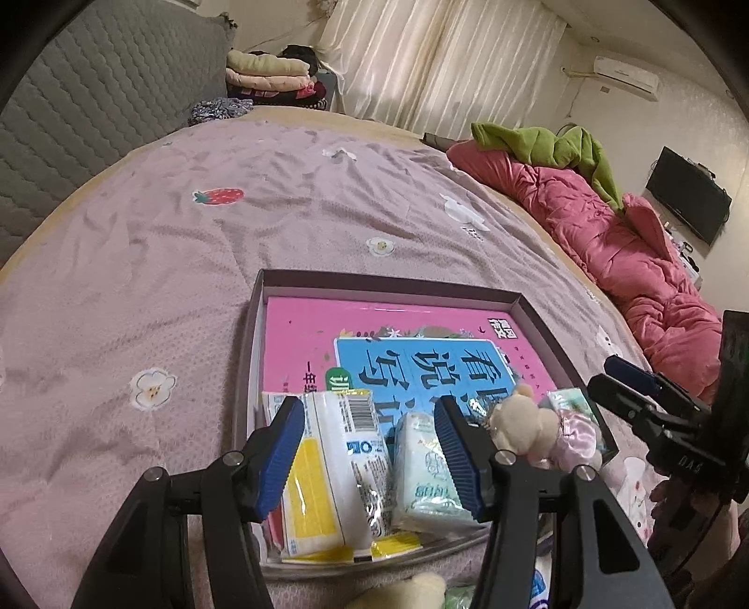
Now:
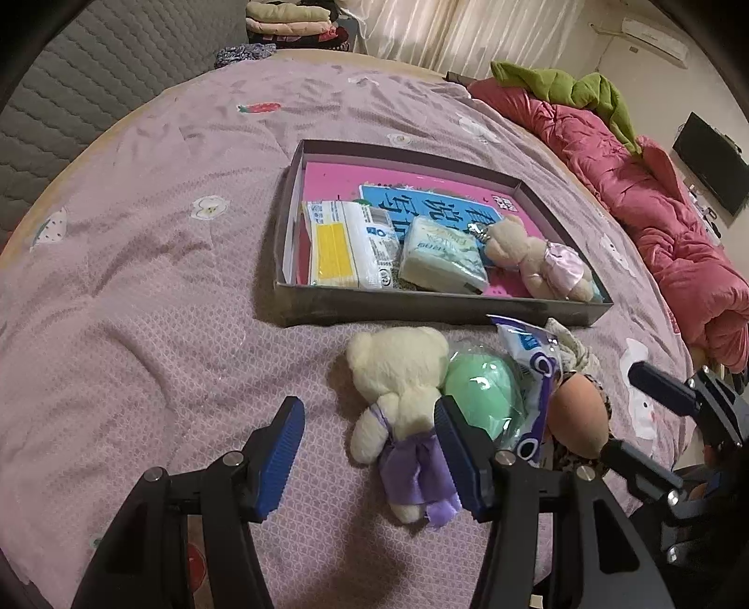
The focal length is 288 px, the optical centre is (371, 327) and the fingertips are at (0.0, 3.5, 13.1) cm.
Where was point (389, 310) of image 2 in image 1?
[384, 566]
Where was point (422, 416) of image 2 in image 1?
out of view
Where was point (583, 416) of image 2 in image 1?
out of view
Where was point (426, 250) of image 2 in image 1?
[427, 504]
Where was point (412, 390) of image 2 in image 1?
out of view
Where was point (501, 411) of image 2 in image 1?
out of view
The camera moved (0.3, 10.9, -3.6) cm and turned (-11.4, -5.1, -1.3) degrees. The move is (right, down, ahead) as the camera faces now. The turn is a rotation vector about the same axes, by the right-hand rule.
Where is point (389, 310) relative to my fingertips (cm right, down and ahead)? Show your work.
Same point in image 1: (384, 566)
Lens distortion: too large to triangulate
Depth by eye ≈ 16.9 cm
Right of the camera = (x − centre x) × depth / focal length = (389 − 371) × 16.9 / 288 = 1.1 cm
Down from the camera = (y − centre y) × depth / focal length = (310 − 327) × 16.9 / 288 = -1.0 cm
From the fingertips = (right, down, depth) − fingertips = (1.1, -1.0, 16.9) − (0.0, 3.5, 13.1) = (1.1, -4.5, 3.8) cm
Would closing now pinch that exact spot? no
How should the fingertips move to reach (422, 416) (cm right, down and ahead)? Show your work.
Same point in image 1: out of view, so can't triangulate
Depth by eye ≈ 13.1 cm
Right of the camera ≈ 2.4 cm
Down from the camera ≈ 4.2 cm
From the fingertips = (right, down, depth) − fingertips = (2.4, 4.2, 13.1) − (0.0, 3.5, 13.1) = (2.4, 0.7, 0.0) cm
Would closing now pinch that exact spot? maybe
